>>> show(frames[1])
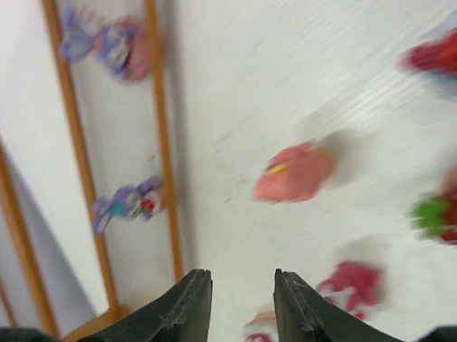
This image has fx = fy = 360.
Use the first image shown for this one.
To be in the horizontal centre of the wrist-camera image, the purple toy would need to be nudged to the right.
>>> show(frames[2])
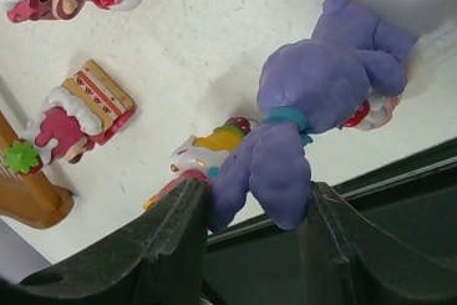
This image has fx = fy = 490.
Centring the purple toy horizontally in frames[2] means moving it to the left.
